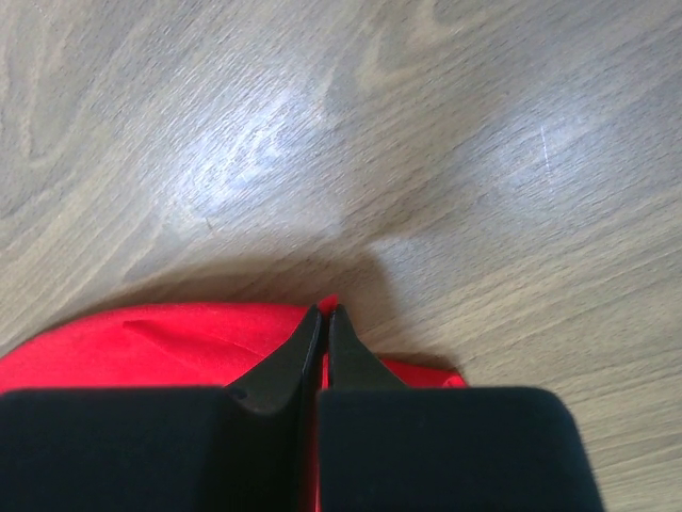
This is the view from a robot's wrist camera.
camera range to the surface at (118, 18):
14.2 centimeters
sensor-to-surface at (91, 350) distance:
22.0 centimeters
the surface at (534, 22) distance from lens:
12.2 centimeters
nearest to cam (the surface at (64, 382)|the surface at (174, 84)):
the surface at (174, 84)
the surface at (233, 365) observed depth:
20.3 centimeters
3D distance between the surface at (174, 84) and the surface at (277, 185):
5.1 centimeters
camera range to the surface at (277, 185):
16.3 centimeters
